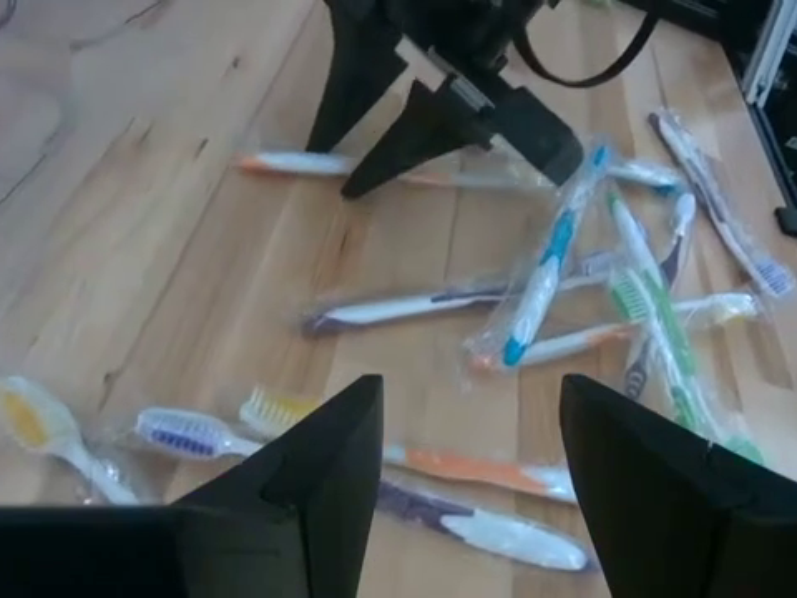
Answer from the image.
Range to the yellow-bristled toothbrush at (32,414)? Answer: Approx. 17.7 cm
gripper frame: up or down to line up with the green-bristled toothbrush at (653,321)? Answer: Down
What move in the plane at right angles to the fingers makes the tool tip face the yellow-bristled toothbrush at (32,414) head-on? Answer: Left by 14.3 cm / down by 4.0 cm
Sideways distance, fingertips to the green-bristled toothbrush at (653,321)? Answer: Right by 10.0 cm
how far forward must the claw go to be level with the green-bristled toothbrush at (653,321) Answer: Approx. 15.3 cm
